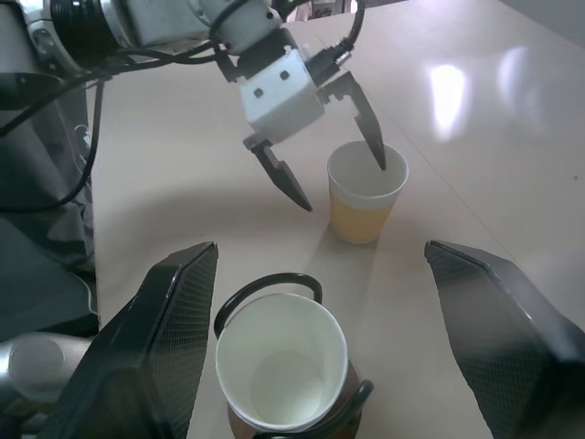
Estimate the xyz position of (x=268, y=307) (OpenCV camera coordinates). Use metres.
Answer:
(-0.013, 0.058, 0.236)

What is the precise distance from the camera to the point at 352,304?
0.32m

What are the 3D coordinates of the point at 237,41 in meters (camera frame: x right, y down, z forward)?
(-0.035, -0.123, 0.248)

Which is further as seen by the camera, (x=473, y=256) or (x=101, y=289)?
(x=101, y=289)

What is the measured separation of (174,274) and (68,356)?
1.402ft

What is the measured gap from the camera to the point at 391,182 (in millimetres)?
323

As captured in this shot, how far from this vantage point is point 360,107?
0.28 meters

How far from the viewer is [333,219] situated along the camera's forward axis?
1.171 ft

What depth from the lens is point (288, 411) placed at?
0.26 metres

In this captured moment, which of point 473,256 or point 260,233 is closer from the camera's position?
point 473,256

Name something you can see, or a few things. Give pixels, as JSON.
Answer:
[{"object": "table", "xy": [454, 86]}]

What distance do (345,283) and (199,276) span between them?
263 mm

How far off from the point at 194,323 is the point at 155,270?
0.01 m

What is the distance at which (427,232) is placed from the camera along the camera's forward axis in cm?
36.6

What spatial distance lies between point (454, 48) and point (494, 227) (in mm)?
371

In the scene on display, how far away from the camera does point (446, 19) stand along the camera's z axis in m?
0.66

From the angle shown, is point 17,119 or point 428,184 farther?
point 428,184

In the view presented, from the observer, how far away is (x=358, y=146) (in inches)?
12.84
